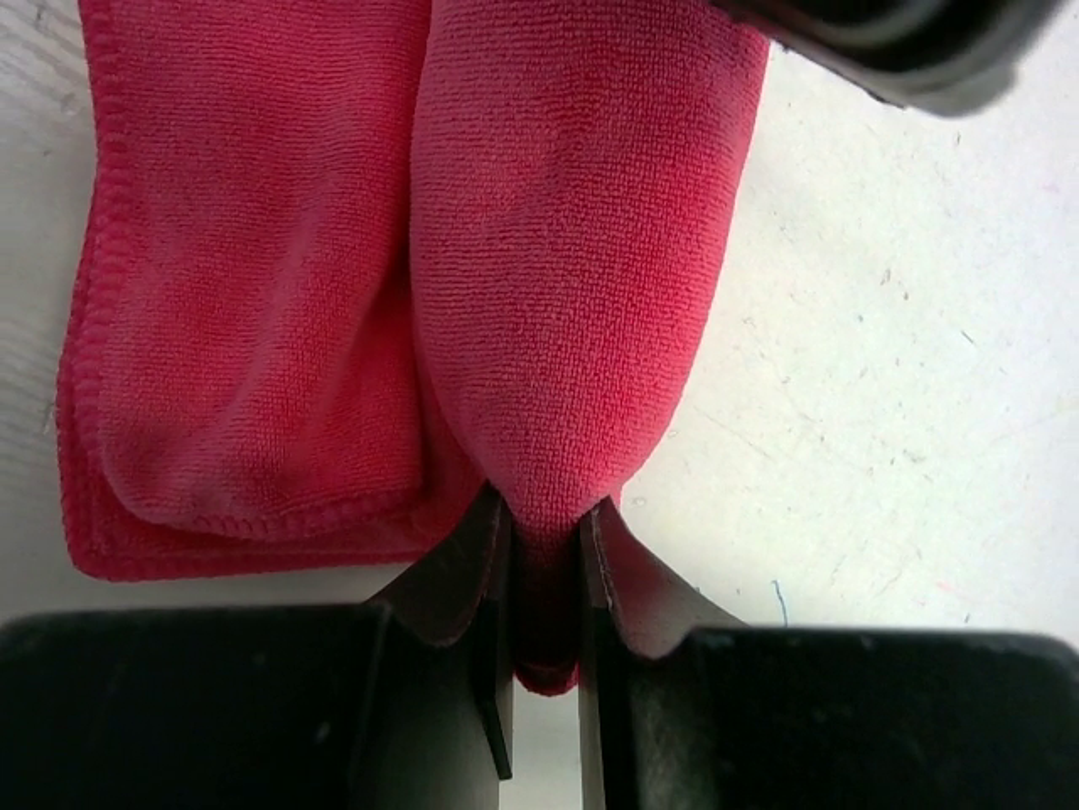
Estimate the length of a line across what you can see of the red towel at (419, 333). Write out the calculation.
Physical size ≈ 12.2 cm
Edge pixels: (73, 313), (696, 350)
Size in pixels = √((696 - 73)² + (350 - 313)²) = 624 px
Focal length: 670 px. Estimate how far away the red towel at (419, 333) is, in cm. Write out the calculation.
Distance = focal length · physical size / size in pixels = 670 · 12.2 / 624 = 13.1 cm
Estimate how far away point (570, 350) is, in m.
0.114
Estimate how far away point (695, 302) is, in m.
0.122
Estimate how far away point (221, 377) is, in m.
0.135
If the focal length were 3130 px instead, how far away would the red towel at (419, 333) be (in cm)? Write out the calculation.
Distance = focal length · physical size / size in pixels = 3130 · 12.2 / 624 = 61.2 cm
